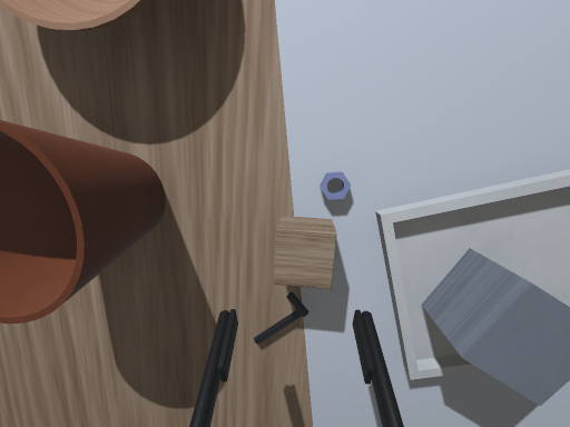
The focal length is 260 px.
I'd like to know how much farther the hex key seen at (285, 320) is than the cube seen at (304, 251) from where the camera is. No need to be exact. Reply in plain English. Around 42 millimeters deeper.
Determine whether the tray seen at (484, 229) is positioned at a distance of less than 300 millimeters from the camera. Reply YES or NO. YES
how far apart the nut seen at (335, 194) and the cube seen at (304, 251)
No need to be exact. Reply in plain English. That's roughly 44 millimeters.
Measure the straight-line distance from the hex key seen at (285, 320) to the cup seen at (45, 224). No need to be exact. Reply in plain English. roughly 162 millimeters
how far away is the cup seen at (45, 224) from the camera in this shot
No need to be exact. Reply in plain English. 157 millimeters or so.
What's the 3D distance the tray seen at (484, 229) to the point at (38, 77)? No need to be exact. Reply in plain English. Best guess: 300 millimeters.
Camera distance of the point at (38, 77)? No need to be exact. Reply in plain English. That's 170 millimeters.
